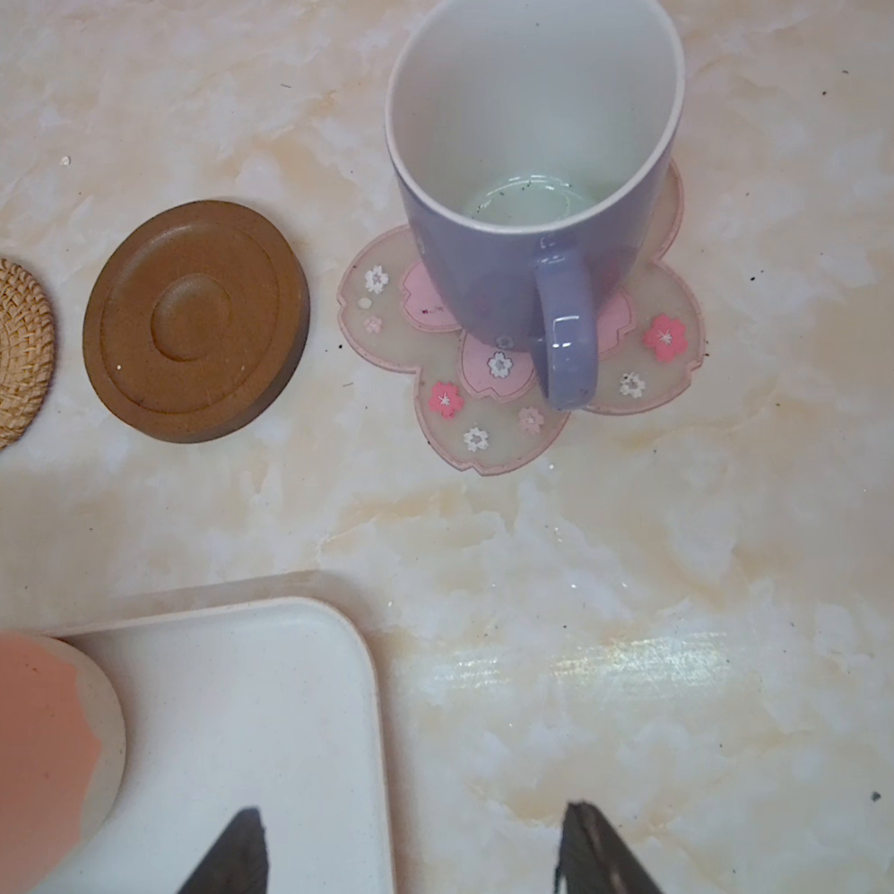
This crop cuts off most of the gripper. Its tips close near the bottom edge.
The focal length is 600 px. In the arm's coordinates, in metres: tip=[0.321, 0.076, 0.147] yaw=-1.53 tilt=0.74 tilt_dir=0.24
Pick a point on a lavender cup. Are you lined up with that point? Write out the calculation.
Lavender cup: at (532, 169)
Going straight down, the gripper lands at: (475, 752)
Error right in the picture ≈ 0.031 m
Error up in the picture ≈ 0.214 m
Picture right, in the arm's axes = (cos(yaw), sin(yaw)) = (cos(-1.53), sin(-1.53)) = (0.041, -0.999)
Picture up, in the arm's axes = (-sin(yaw), cos(yaw)) = (0.999, 0.041)
Move = error right * picture right + error up * picture up = 0.031 * (0.041, -0.999) + 0.214 * (0.999, 0.041) = (0.215, -0.022) m
Goal = tip + move = (0.321, 0.076) + (0.215, -0.022) = (0.536, 0.054) m
Length of the move = sqrt(0.215^2 + (-0.022)^2) = 0.216 m
Lined up (within 0.02 m)? 0.216 >= 0.02, so no
